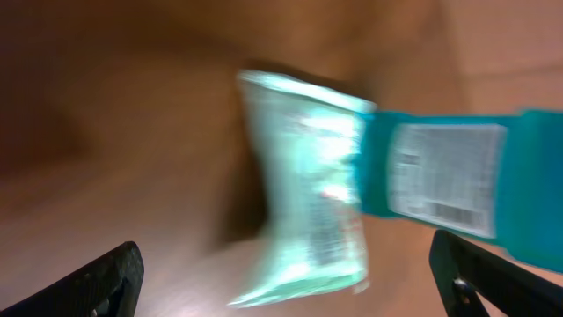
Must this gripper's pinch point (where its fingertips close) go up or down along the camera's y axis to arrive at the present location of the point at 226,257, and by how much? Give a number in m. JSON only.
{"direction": "down", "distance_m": 0.024}

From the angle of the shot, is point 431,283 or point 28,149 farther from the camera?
point 431,283

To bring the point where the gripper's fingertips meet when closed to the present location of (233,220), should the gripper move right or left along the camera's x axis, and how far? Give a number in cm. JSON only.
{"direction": "left", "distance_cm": 2.7}

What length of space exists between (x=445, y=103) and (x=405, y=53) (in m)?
0.082

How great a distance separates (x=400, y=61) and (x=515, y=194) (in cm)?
15.0

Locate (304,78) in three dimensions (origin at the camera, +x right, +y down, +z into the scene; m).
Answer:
(0.017, -0.052, 0.189)

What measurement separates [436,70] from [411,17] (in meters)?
0.059

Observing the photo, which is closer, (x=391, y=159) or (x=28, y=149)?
(x=28, y=149)

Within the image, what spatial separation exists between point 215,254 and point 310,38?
0.150m

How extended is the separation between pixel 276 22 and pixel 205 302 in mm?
172

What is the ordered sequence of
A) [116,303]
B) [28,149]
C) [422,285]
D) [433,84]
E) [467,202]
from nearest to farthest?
[116,303], [28,149], [467,202], [433,84], [422,285]

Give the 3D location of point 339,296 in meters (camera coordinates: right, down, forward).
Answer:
(0.048, 0.111, 0.226)

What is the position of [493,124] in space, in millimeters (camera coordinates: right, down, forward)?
(107, -16, 141)

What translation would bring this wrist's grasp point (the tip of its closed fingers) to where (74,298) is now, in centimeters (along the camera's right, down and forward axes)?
(-4.7, -0.3, -3.0)

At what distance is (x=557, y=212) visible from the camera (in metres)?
0.120

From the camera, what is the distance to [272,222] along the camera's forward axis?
0.605 feet

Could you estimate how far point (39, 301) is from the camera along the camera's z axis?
2.41 inches

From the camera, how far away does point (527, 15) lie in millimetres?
239

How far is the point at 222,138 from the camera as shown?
162mm

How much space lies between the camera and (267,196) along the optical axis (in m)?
0.181

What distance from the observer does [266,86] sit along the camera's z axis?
169 millimetres

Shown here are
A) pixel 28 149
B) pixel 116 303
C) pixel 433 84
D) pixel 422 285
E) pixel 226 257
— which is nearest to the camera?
pixel 116 303

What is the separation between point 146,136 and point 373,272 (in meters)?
0.214

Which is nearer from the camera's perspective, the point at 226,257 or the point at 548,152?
the point at 548,152

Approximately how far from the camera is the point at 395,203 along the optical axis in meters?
0.183

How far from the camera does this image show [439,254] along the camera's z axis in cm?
8.8

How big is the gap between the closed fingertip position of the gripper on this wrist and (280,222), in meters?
0.070
